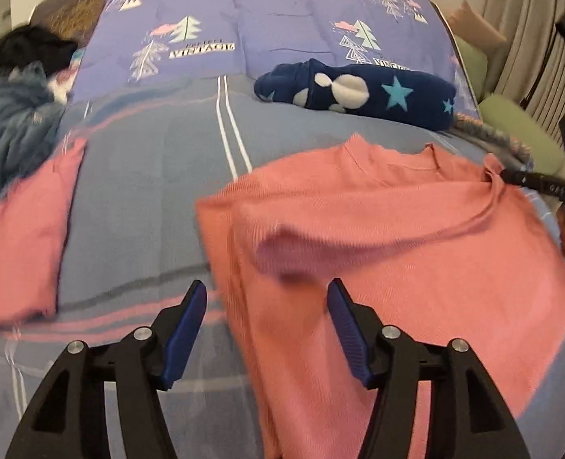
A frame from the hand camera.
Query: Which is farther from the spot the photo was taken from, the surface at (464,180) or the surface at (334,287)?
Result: The surface at (464,180)
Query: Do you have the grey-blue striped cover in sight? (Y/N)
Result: Y
